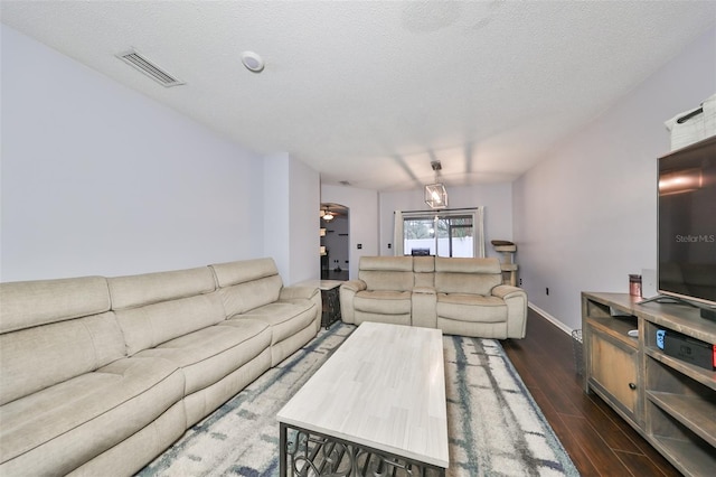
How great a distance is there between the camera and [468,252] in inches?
237

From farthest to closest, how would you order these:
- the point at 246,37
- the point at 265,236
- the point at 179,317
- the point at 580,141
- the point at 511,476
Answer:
the point at 265,236
the point at 580,141
the point at 179,317
the point at 246,37
the point at 511,476

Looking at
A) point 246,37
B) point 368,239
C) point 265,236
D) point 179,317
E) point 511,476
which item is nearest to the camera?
point 511,476

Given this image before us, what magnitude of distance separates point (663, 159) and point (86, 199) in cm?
390

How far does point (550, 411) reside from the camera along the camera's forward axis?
167 cm

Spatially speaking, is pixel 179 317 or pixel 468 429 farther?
pixel 179 317

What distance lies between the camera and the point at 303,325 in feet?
8.61

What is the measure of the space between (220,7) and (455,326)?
3.43 meters

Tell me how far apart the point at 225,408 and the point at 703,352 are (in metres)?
2.68

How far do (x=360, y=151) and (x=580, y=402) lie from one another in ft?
11.0

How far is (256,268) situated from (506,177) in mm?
5003

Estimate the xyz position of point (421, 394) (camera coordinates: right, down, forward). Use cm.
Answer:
(33, 81, 127)

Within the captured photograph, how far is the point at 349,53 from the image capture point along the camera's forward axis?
1639mm

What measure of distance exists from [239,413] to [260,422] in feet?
0.61

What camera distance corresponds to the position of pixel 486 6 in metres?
1.31

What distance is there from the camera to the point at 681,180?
137 cm

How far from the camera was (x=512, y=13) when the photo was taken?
1.35m

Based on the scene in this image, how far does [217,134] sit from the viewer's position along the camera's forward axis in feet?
9.63

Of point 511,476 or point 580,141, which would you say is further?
point 580,141

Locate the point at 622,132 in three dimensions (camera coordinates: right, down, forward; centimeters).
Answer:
(237, -95, 219)

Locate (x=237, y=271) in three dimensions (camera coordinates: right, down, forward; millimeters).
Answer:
(-1336, 367, 2719)

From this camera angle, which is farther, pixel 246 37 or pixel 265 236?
pixel 265 236

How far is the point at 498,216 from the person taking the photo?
225 inches
